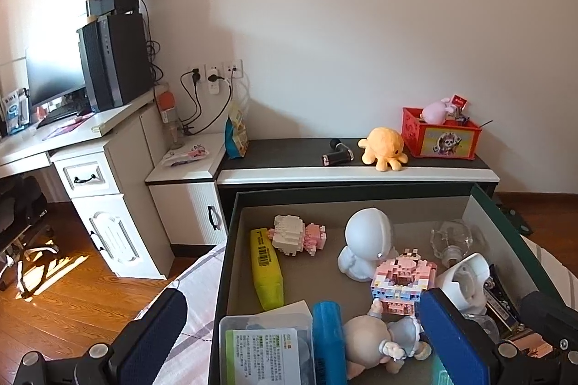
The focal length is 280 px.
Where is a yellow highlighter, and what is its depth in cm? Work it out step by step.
Location: (265, 266)
Endpoints: (252, 271), (279, 265)
Span in the image = sqrt((279 - 252)**2 + (271 - 265)**2) = 28 px
True span ~ 2.5 cm
Distance from the camera = focal length * true span / span in the image = 280 * 2.5 / 28 = 25.0 cm
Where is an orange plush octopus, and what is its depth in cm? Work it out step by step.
Location: (384, 144)
Endpoints: (376, 127), (387, 169)
Span in the image = sqrt((387 - 376)**2 + (169 - 127)**2) = 43 px
True span ~ 16.5 cm
Distance from the camera = focal length * true span / span in the image = 280 * 16.5 / 43 = 107.4 cm
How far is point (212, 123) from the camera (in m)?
1.212
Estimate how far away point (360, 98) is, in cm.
118.2
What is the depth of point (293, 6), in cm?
94.2
